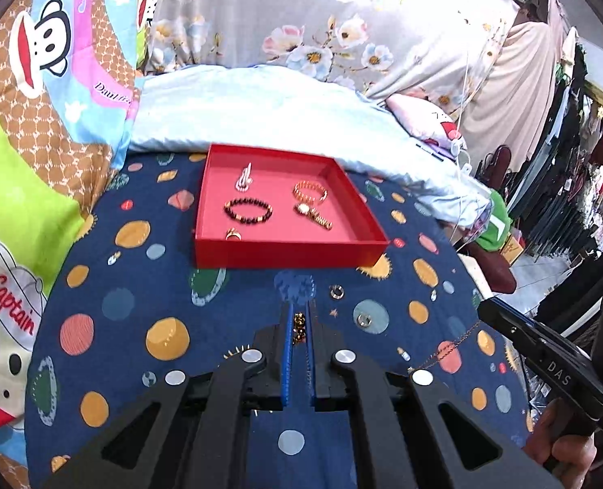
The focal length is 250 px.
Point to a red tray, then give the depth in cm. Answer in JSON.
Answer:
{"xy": [290, 251], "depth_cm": 28.1}

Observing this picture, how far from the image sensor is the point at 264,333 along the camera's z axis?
9.6 centimetres

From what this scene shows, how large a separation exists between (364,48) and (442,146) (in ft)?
2.061

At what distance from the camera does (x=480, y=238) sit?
1123 millimetres

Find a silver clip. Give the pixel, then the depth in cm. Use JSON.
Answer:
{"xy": [245, 178], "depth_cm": 40.1}

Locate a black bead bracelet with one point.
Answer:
(248, 211)

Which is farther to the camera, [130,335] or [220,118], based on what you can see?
[220,118]

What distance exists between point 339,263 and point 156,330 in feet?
0.762

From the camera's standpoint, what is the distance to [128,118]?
38.1 cm

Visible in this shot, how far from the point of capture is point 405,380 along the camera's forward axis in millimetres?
65

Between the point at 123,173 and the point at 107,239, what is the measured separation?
174 mm

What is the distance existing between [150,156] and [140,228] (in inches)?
8.73

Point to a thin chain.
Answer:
[457,340]

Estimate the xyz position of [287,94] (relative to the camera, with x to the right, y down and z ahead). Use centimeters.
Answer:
(-5.2, -58.2, 84.1)

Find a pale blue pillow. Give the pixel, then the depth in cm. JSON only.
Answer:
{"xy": [258, 109], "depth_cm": 61.6}

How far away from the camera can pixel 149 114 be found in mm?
441

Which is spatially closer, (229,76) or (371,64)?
(229,76)

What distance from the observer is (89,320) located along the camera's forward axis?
180 mm

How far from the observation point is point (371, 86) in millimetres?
1094

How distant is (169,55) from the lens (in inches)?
30.92

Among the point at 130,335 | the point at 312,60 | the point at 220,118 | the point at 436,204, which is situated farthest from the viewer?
the point at 312,60

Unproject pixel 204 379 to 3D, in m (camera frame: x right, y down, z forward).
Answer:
(-0.033, 0.046, 0.071)

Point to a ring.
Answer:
(234, 233)
